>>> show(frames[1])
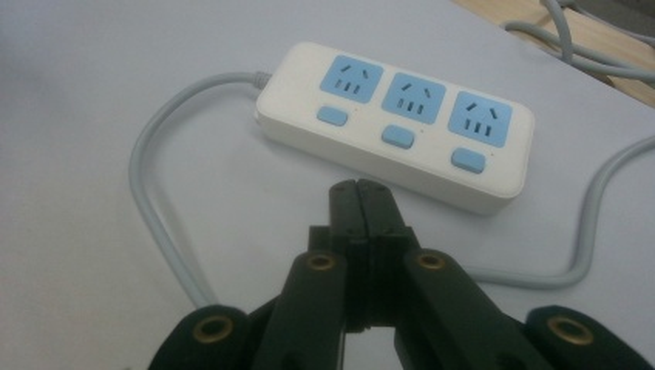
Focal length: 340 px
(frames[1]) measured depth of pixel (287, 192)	8.5 in.
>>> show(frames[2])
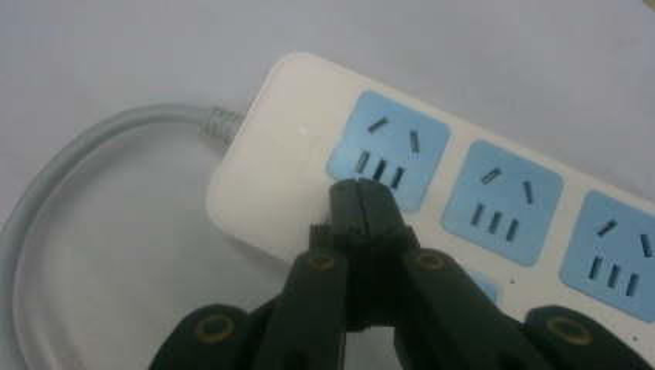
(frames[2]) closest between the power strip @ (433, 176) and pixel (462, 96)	The power strip @ (433, 176).
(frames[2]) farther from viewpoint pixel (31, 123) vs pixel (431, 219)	Pixel (31, 123).
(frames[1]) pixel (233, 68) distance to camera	10.5 in.
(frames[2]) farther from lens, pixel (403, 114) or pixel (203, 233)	Pixel (203, 233).
